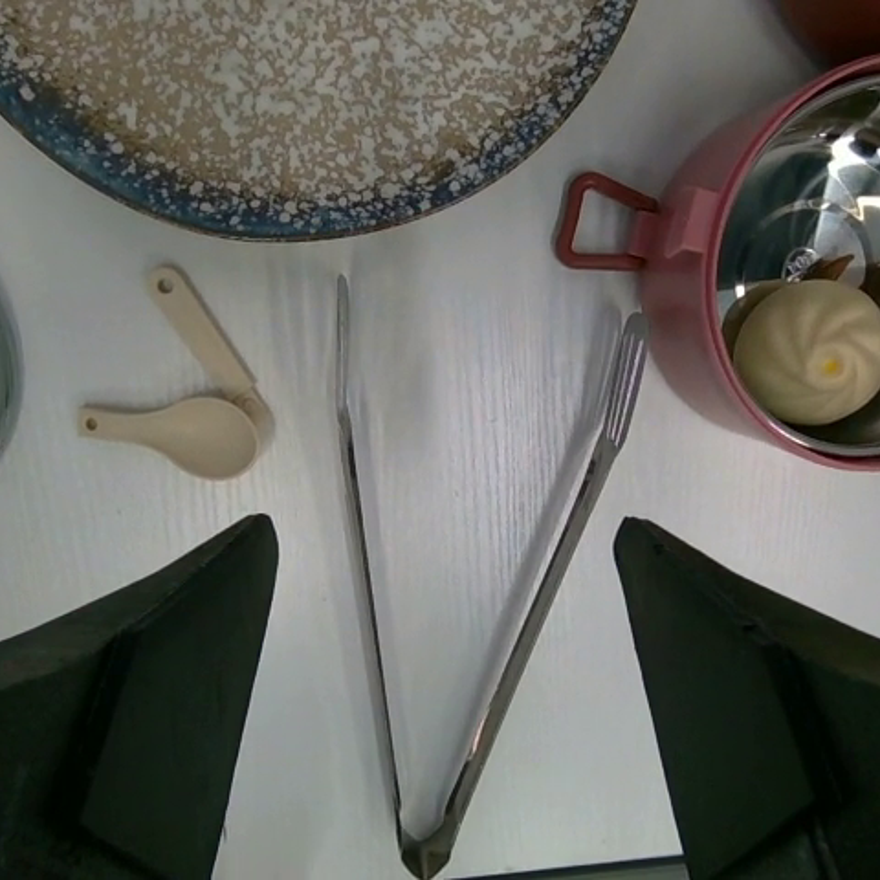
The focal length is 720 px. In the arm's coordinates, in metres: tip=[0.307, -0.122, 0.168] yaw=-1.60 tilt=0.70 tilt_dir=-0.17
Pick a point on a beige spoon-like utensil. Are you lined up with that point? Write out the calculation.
Beige spoon-like utensil: pixel (204, 435)
Spot straight below the gripper: (411, 426)
Error right in the image ~ -0.084 m
Error up in the image ~ -0.002 m
Image right, in the arm's axes = (cos(yaw), sin(yaw)) = (cos(-1.60), sin(-1.60)) = (-0.029, -1.000)
Image up, in the arm's axes = (-sin(yaw), cos(yaw)) = (1.000, -0.029)
Move = error right * image right + error up * image up = -0.084 * (-0.029, -1.000) + (-0.002) * (1.000, -0.029) = (0.000, 0.084) m
Target = tip + move = (0.307, -0.122) + (0.000, 0.084) = (0.307, -0.038) m
Distance to move = sqrt(0.000**2 + 0.084**2) = 0.084 m
Lined up (within 0.02 m)? 0.084 >= 0.02, so no
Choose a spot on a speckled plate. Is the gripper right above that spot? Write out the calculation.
Speckled plate: pixel (272, 120)
Spot straight below the gripper: (411, 426)
Error right in the image ~ -0.053 m
Error up in the image ~ 0.118 m
Image right, in the arm's axes = (cos(yaw), sin(yaw)) = (cos(-1.60), sin(-1.60)) = (-0.029, -1.000)
Image up, in the arm's axes = (-sin(yaw), cos(yaw)) = (1.000, -0.029)
Move = error right * image right + error up * image up = -0.053 * (-0.029, -1.000) + 0.118 * (1.000, -0.029) = (0.120, 0.050) m
Target = tip + move = (0.307, -0.122) + (0.120, 0.050) = (0.427, -0.072) m
Distance to move = sqrt(0.120**2 + 0.050**2) = 0.130 m
Lined up (within 0.02 m)? 0.130 >= 0.02, so no
